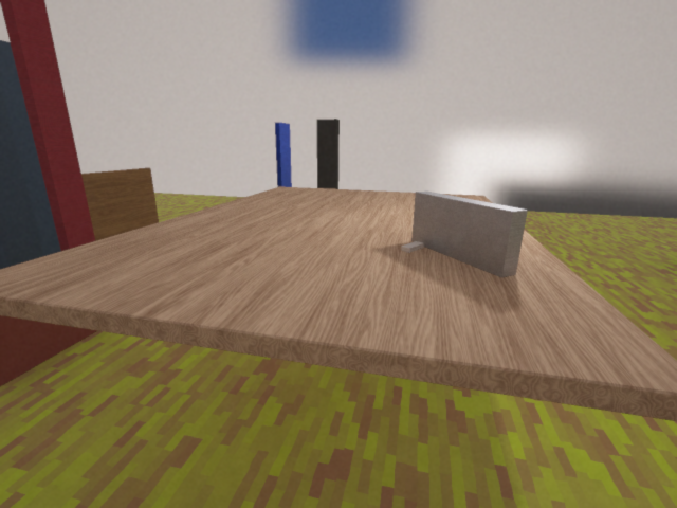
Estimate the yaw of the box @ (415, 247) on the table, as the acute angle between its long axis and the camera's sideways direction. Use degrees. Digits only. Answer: 45
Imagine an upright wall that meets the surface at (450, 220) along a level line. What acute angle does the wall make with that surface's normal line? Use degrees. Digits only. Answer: 90
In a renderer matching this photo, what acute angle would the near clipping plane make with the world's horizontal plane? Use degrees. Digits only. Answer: 72
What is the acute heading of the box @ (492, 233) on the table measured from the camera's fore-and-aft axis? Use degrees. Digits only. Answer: 26
